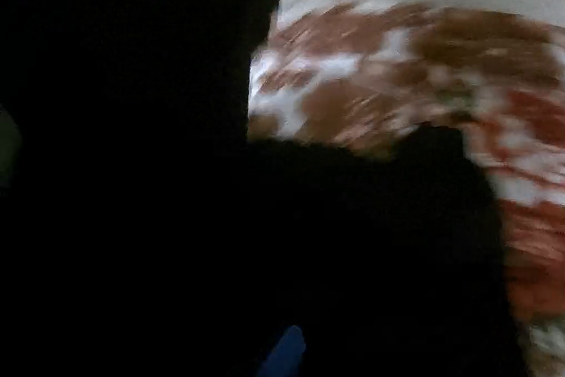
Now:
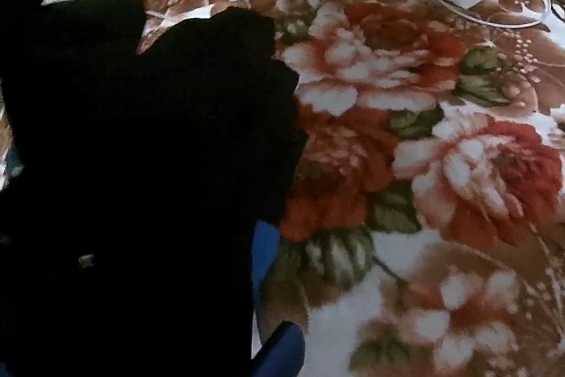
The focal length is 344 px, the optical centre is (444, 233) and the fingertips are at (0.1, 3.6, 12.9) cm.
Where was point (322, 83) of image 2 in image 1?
[501, 169]
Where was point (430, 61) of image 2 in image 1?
out of view
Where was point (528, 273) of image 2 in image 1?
out of view
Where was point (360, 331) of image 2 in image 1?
out of view
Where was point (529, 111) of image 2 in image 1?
out of view
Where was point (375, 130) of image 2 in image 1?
[559, 225]
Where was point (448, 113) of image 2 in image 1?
out of view
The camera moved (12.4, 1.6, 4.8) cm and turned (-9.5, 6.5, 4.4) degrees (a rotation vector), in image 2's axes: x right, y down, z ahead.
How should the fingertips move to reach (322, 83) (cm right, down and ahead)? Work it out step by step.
Same point in image 1: (501, 169)
Lens distortion: too large to triangulate
Estimated depth: about 28.0 cm
Right of the camera: about -11.3 cm
Down from the camera: about -13.8 cm
From the fingertips = (right, down, depth) - fingertips = (-11.3, -13.8, 28.0) - (0.1, 3.6, 12.9) = (-11.4, -17.4, 15.1) cm
Would the fingertips close on that exact spot? no
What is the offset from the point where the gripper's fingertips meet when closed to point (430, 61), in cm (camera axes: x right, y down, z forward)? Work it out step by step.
Same point in image 1: out of view, so can't triangulate
Estimated depth: about 30.4 cm
Right of the camera: about -1.4 cm
Down from the camera: about -16.7 cm
From the fingertips = (right, down, depth) - fingertips = (-1.4, -16.7, 30.4) - (0.1, 3.6, 12.9) = (-1.5, -20.3, 17.5) cm
Would the fingertips close on that exact spot? no
